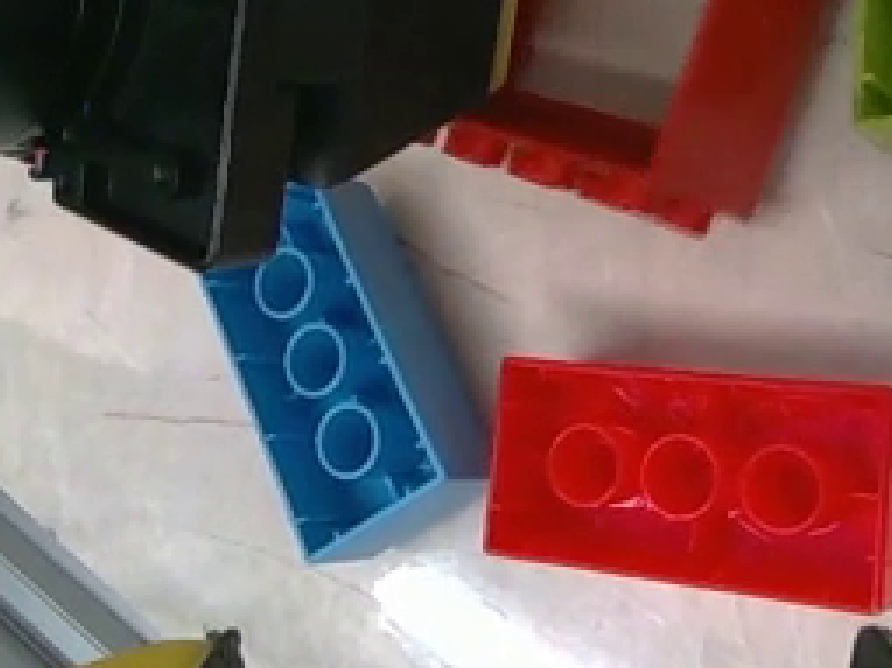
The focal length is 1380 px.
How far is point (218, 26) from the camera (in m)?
0.152
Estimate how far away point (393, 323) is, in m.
0.239
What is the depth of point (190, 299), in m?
0.287
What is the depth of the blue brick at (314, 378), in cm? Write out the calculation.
Real size: about 3.7 cm
Edge pixels: (245, 405), (441, 331)
Apparent size = sqrt((441 - 245)^2 + (405 - 331)^2) = 210 px
Depth = focal length * real size / apparent size = 1380 * 3.7 / 210 = 24.3 cm
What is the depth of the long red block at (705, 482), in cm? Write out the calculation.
Real size: about 3.2 cm
Edge pixels: (697, 590), (714, 374)
Apparent size = sqrt((714 - 697)^2 + (590 - 374)^2) = 217 px
Depth = focal length * real size / apparent size = 1380 * 3.2 / 217 = 20.4 cm
